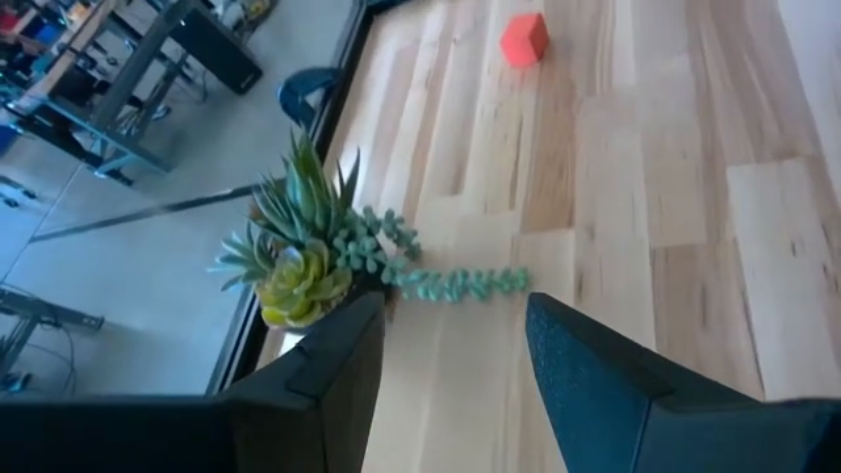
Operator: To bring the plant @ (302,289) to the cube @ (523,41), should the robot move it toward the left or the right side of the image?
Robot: right
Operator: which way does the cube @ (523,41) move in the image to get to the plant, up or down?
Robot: down
